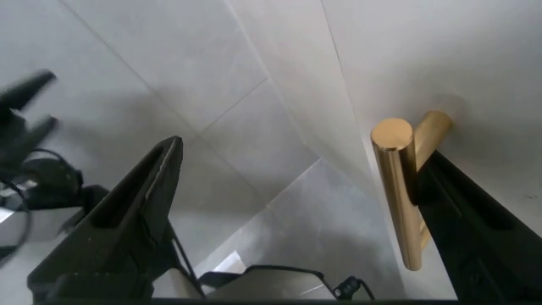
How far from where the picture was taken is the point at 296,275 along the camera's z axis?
59.7 centimetres

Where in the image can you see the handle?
(400,199)

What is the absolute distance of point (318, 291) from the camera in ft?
1.818

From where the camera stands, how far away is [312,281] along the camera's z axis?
57.4 cm
